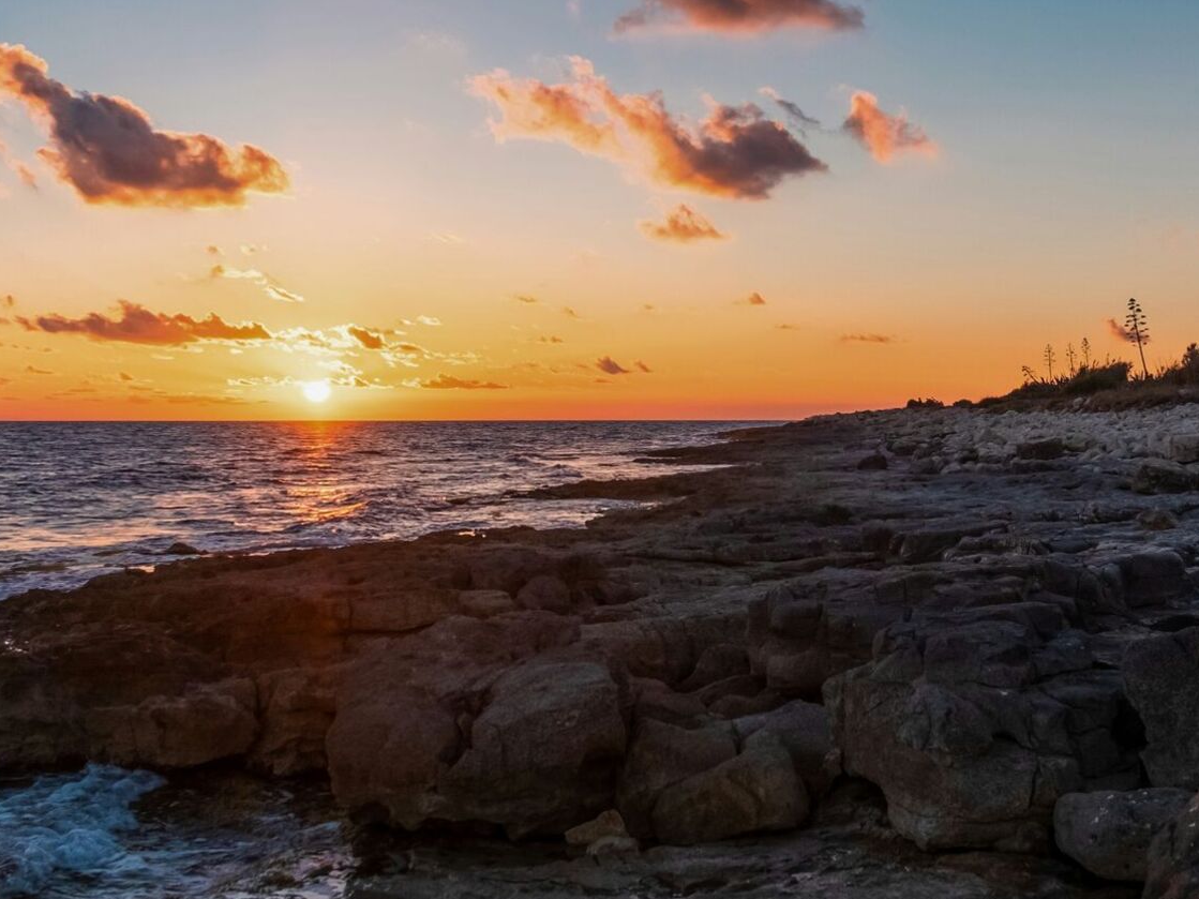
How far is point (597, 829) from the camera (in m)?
6.02
